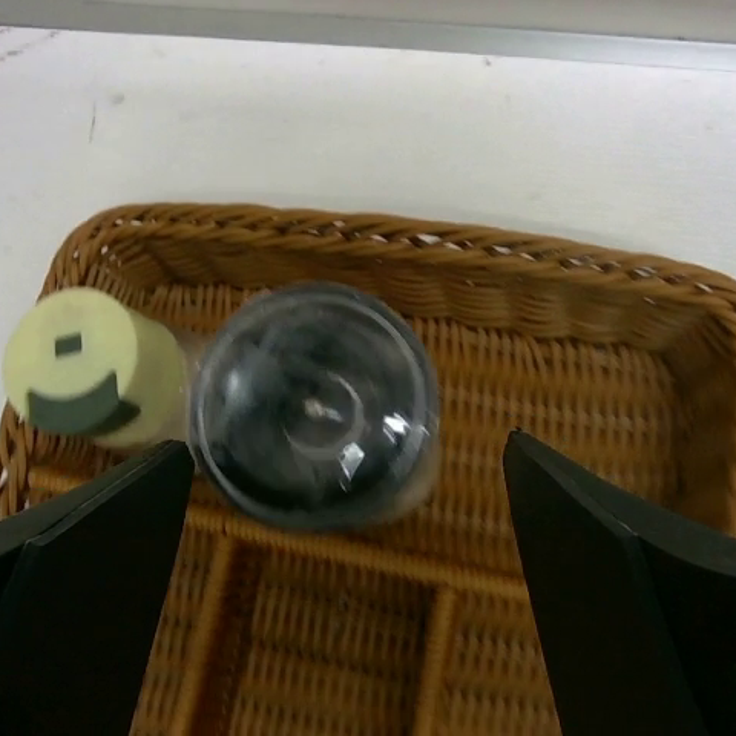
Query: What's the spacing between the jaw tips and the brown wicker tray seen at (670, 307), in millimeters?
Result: Approx. 151 millimeters.
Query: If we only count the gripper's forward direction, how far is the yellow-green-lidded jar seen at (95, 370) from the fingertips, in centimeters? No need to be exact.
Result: Approx. 4 centimeters.
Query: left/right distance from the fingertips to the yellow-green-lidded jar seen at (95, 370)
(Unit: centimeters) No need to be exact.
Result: Left: 8 centimeters.
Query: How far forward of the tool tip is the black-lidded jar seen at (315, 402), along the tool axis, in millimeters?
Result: Approx. 8 millimeters.
